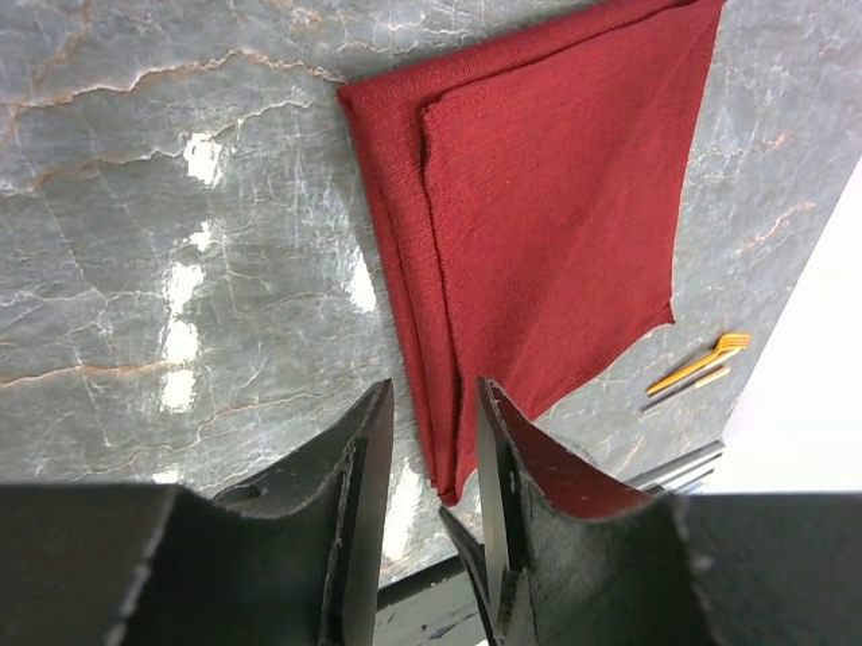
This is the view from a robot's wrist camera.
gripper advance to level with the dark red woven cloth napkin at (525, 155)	14.9 centimeters
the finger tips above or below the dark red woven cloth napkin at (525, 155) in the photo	Below
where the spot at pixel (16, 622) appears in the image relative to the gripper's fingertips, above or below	Below
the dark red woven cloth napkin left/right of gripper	Right
